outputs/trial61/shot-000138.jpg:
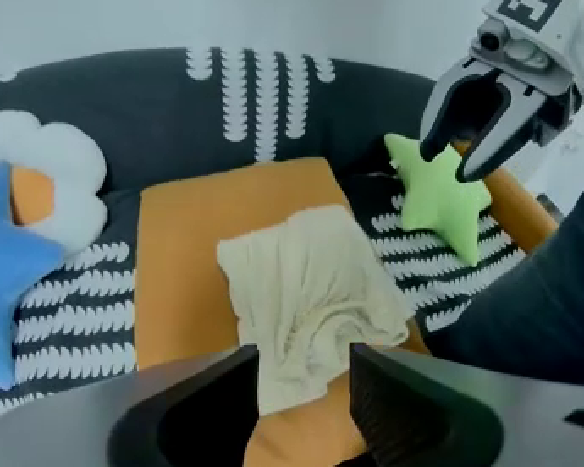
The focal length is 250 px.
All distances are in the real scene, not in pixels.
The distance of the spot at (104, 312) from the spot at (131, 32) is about 50.8cm.
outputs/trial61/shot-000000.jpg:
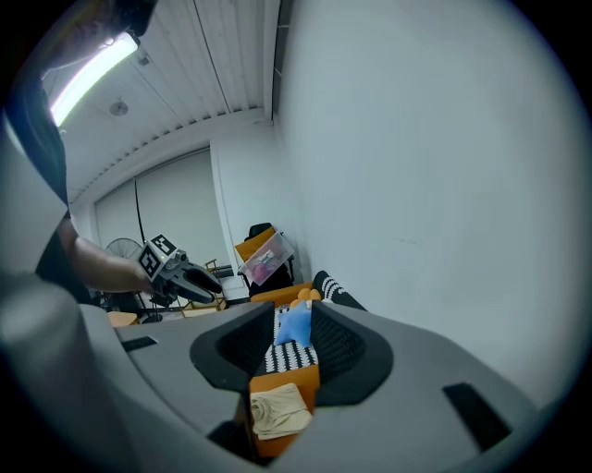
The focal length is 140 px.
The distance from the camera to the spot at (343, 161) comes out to 58.5cm.
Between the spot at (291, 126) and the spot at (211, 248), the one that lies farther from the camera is the spot at (211, 248).
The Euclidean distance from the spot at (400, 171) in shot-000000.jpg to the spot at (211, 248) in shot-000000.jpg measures 239.3cm.
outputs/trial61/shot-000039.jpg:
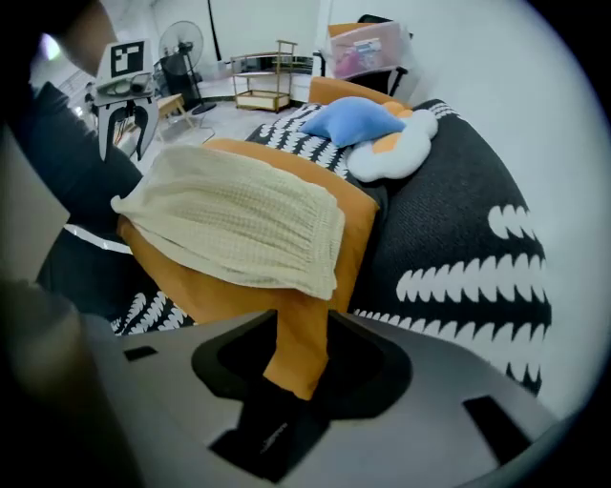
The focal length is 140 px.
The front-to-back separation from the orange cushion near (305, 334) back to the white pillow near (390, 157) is 15.7cm.
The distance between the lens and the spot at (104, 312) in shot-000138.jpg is 35.9cm.
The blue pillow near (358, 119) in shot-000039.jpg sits 34.6cm from the camera.
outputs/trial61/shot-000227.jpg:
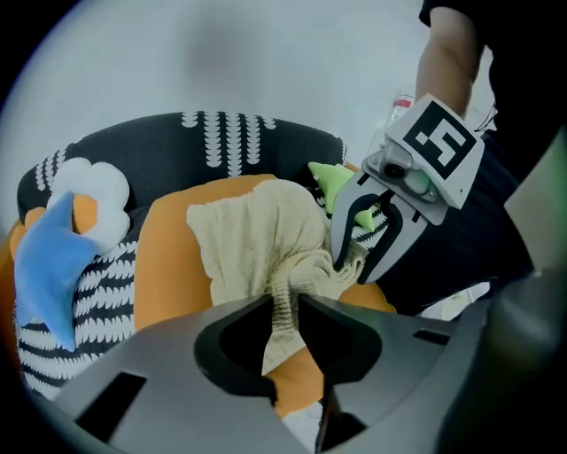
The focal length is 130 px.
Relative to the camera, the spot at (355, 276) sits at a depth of 14.1cm.
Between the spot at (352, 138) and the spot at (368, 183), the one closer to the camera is the spot at (368, 183).
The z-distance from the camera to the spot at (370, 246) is 42.9cm.
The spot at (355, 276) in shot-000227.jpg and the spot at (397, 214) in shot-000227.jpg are 8.3cm apart.
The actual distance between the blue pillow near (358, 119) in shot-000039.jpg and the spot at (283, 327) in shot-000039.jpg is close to 54.3cm.
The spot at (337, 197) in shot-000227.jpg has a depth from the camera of 14.2cm.
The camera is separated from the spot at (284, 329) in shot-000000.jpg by 78.0cm.
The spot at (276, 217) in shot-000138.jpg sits 42.9cm from the camera.
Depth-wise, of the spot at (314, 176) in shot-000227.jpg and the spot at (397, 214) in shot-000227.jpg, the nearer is the spot at (397, 214) in shot-000227.jpg.
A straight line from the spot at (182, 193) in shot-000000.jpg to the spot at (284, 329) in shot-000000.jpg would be 249.2cm long.
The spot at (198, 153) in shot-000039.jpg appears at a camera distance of 17.5cm.
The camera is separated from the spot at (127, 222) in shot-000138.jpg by 46.8cm.
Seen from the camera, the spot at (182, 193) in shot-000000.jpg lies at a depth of 191.4cm.
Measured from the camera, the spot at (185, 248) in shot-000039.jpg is 14.7cm away.
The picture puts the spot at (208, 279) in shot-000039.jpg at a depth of 15.5cm.
